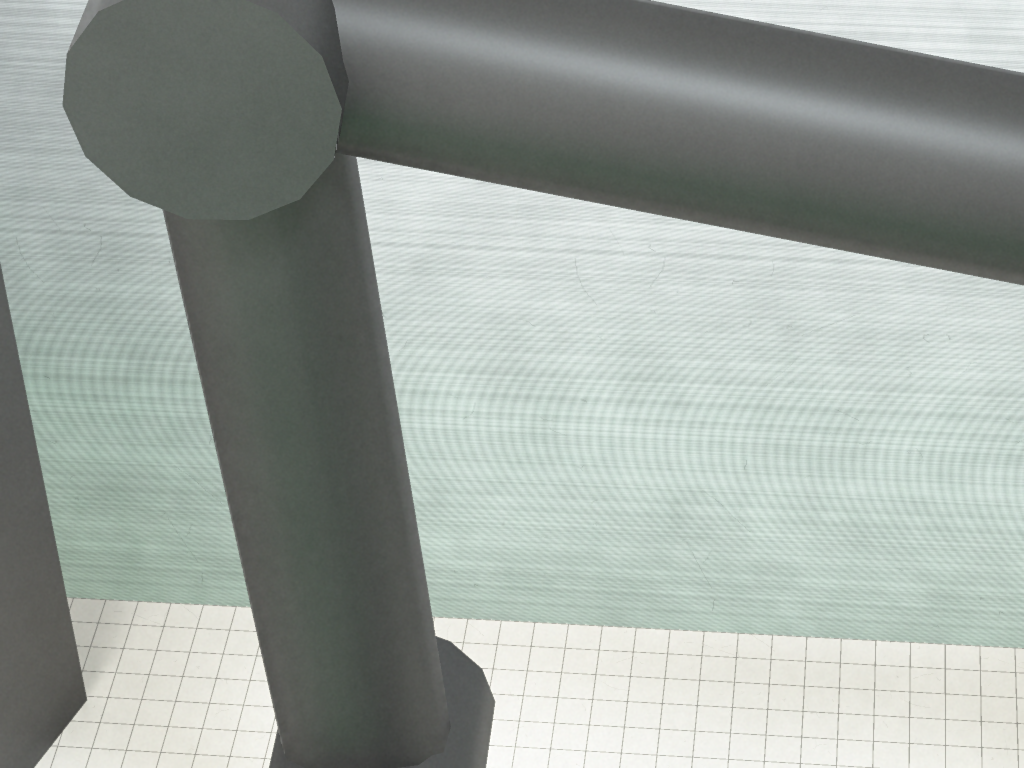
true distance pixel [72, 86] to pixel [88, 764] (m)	0.68
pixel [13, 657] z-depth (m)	1.57
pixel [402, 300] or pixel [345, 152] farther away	pixel [402, 300]
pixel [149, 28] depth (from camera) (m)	1.01
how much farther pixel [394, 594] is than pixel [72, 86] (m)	0.20
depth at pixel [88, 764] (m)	1.62
